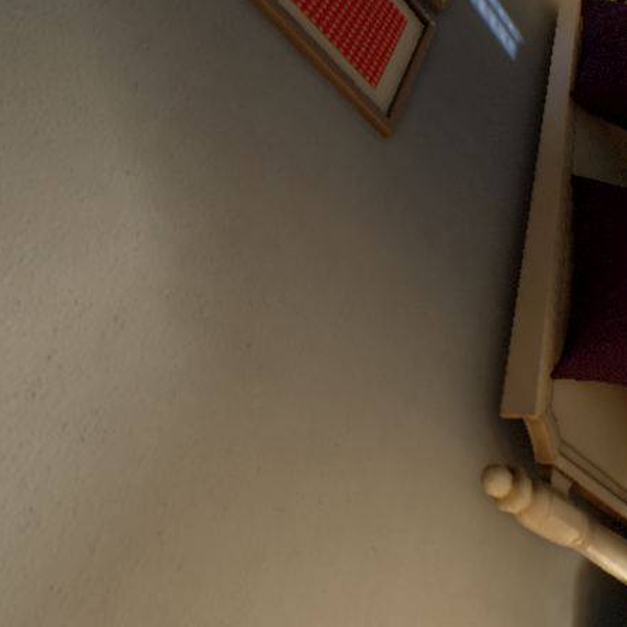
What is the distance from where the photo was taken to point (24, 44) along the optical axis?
0.45m

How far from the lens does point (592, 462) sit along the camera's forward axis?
81 cm

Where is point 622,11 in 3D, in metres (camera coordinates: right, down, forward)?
(0.83, -0.81, 1.07)

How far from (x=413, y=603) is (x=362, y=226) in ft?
1.73

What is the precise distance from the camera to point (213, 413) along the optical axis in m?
0.51

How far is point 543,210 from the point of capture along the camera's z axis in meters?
0.87

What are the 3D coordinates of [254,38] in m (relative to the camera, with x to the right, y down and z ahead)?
(-0.08, -0.40, 0.62)

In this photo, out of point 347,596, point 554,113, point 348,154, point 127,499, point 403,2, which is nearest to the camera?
point 127,499

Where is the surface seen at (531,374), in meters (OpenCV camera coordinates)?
(0.35, 0.10, 0.71)

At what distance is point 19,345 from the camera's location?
1.39 feet

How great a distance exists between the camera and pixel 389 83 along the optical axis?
30.2 inches

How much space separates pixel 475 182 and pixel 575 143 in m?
0.38

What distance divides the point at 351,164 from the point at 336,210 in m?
0.09

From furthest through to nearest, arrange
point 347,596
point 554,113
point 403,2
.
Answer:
point 554,113 → point 403,2 → point 347,596

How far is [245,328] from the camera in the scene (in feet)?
1.80

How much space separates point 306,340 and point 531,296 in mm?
451

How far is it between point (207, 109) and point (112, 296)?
0.26 m

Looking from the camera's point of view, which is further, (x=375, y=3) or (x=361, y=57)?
(x=375, y=3)

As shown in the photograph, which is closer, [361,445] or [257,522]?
[257,522]

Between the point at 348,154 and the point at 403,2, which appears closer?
the point at 348,154

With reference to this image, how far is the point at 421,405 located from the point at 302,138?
442 mm

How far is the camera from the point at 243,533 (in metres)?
0.52

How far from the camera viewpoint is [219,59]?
0.58m
